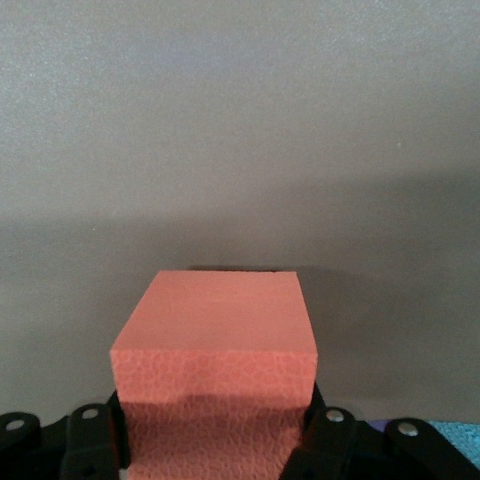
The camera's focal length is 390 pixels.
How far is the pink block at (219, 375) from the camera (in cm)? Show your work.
True size: about 6.1 cm
Edges: (114, 375), (314, 375)
Apparent size = 314 - 114 = 200 px
Depth = focal length * true size / apparent size = 390 * 6.1 / 200 = 11.9 cm
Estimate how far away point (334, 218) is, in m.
0.176
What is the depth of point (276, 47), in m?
0.157
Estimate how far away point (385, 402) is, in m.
0.203
